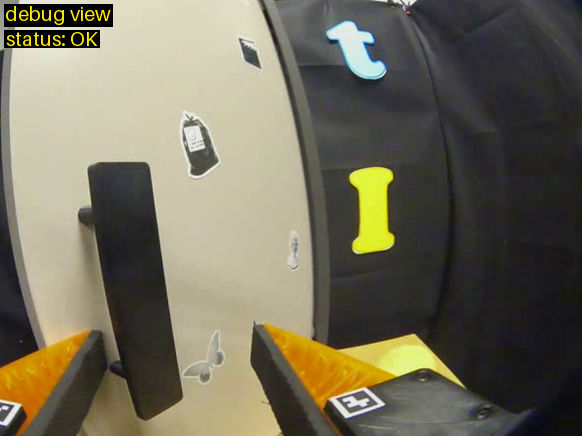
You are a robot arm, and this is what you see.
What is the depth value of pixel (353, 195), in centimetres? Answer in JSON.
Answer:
{"value_cm": 102.6}
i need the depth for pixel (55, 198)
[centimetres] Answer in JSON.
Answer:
{"value_cm": 10.7}
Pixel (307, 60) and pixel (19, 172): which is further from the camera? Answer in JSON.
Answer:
{"value": "pixel (307, 60)"}
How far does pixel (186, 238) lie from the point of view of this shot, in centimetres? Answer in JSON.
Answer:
{"value_cm": 19.0}
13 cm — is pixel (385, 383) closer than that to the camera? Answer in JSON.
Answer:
{"value": true}
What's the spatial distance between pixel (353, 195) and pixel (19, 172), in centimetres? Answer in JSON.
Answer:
{"value_cm": 98.9}
